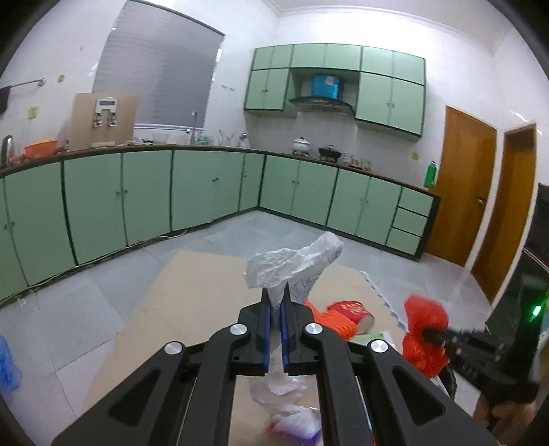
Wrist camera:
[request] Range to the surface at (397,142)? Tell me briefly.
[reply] The camera is separated from the surface at (397,142) by 214.3 centimeters.
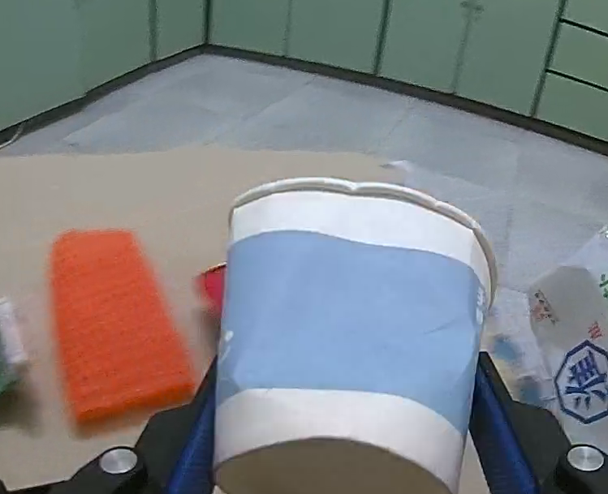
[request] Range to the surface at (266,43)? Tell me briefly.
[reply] The camera is separated from the surface at (266,43) by 227.9 centimeters.
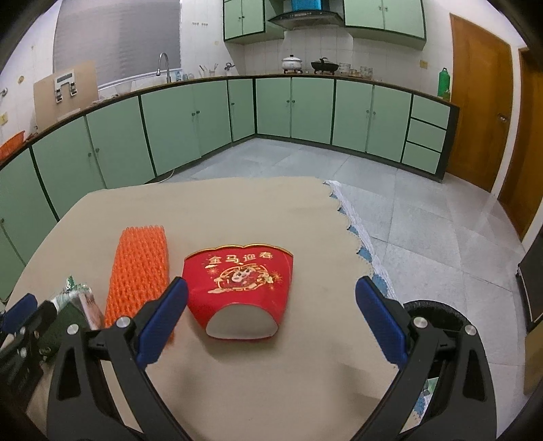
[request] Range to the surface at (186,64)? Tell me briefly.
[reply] The camera is separated from the surface at (186,64) by 162.9 centimeters.
